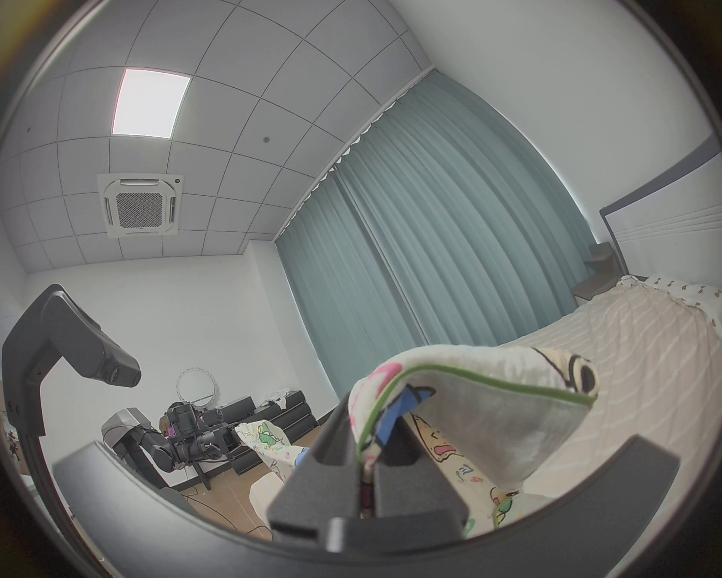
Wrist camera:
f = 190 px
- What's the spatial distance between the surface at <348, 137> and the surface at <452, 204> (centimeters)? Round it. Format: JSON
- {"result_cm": 148}
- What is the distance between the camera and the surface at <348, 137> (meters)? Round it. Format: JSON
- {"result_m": 1.94}
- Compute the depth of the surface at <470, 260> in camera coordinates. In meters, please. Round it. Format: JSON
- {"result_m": 1.49}
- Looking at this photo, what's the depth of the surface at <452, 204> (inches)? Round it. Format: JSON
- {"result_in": 59}
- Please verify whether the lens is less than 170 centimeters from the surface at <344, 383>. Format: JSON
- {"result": false}
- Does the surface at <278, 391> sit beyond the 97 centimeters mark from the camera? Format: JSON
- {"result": true}
